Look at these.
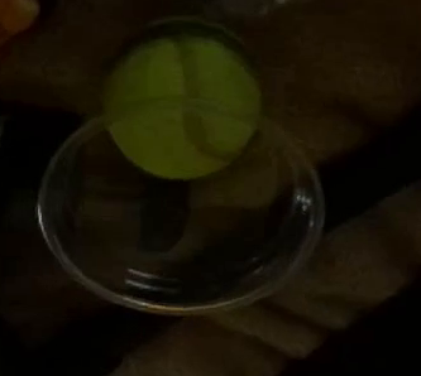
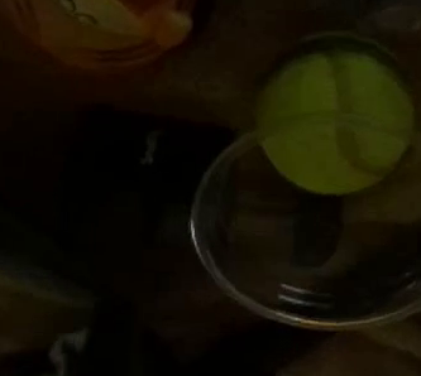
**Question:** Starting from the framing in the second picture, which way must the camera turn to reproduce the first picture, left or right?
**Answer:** Right.

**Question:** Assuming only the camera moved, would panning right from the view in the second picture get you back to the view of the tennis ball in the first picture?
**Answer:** Yes.

